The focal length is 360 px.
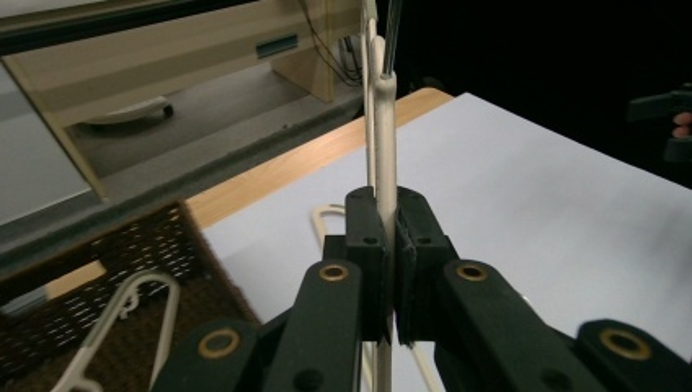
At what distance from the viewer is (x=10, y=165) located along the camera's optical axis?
1128 millimetres

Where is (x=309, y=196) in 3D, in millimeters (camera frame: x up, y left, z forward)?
(-1, 56, 537)

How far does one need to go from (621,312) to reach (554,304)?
7.2cm

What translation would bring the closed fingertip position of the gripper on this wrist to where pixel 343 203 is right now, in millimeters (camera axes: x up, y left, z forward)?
(-3, 14, 415)

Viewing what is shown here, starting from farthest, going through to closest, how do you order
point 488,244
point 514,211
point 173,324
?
point 514,211, point 488,244, point 173,324

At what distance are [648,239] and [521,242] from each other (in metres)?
0.173

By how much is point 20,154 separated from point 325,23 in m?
1.267

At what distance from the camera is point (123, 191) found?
1.413m

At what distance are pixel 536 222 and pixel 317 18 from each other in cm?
144.4

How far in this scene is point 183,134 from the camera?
5.571 feet

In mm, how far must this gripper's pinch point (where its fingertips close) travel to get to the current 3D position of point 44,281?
357

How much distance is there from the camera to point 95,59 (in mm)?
1162

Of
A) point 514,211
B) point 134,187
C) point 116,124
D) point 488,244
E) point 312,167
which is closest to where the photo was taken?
point 488,244

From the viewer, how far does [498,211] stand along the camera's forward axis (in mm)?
513

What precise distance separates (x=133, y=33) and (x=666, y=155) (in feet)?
4.712

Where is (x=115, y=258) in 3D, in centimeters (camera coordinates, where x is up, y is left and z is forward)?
(-6.3, 23.3, 35.4)

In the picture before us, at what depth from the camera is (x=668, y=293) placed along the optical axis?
0.415 metres

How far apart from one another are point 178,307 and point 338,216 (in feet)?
0.757

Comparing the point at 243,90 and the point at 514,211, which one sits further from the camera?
the point at 243,90

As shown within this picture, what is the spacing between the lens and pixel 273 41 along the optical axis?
1534mm

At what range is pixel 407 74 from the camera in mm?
1572

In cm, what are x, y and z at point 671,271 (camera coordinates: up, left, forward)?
(-9.4, -40.3, 43.6)

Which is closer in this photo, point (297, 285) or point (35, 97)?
point (297, 285)

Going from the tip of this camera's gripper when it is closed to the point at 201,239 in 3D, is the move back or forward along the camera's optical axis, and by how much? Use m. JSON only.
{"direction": "forward", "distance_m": 0.215}

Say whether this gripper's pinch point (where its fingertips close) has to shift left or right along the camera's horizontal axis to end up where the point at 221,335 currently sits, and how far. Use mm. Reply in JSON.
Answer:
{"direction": "left", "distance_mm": 30}

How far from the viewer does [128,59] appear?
1226 mm

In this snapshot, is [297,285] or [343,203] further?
[343,203]
